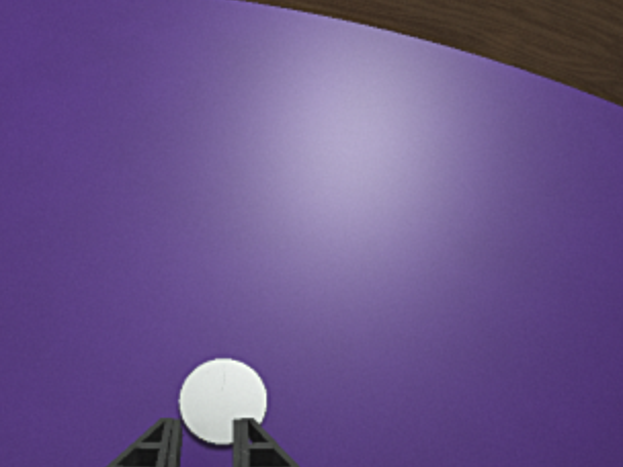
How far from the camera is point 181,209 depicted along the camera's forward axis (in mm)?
164

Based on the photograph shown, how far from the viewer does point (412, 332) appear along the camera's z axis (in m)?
0.150

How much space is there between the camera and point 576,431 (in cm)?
13.7

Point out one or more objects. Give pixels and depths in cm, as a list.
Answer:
- coin (222,400): 13.4 cm

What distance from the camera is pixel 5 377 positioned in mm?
133

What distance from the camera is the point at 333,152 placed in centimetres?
17.9

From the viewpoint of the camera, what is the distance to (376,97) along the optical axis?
19.3 cm

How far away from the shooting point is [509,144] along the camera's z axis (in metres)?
0.187

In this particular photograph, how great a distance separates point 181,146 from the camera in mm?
177
